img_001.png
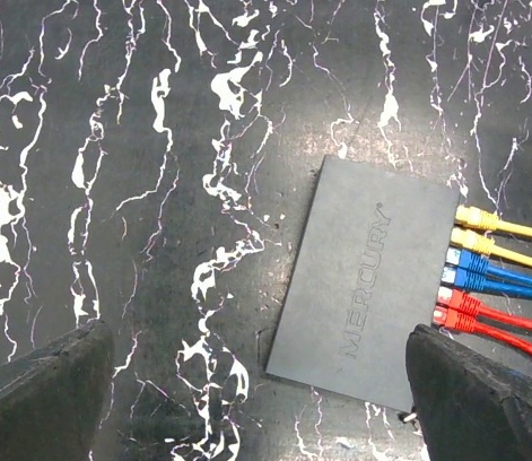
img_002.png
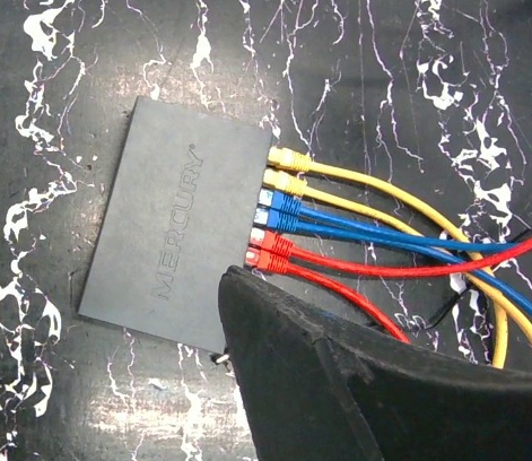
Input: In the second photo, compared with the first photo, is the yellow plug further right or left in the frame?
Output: left
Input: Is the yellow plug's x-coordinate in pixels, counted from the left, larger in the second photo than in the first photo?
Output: no
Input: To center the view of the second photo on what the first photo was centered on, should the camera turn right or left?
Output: left
